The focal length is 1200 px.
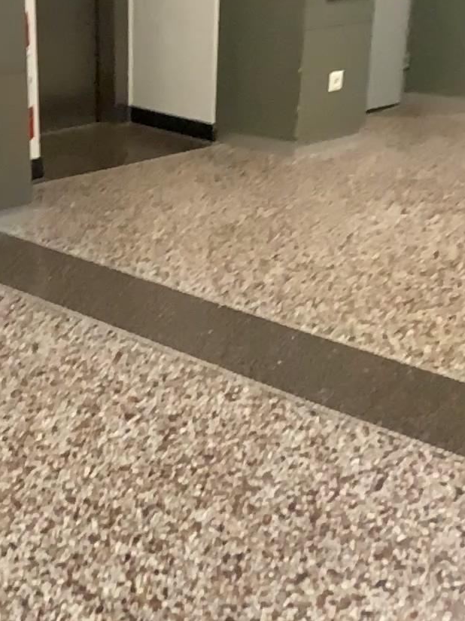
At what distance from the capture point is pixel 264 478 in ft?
8.93

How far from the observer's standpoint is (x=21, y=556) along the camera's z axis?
2.37 m

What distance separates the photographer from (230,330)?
3602 millimetres

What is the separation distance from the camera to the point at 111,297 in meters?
3.86

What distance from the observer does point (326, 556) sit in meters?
2.41

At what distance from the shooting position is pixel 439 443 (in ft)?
9.54

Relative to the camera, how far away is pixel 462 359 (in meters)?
3.39
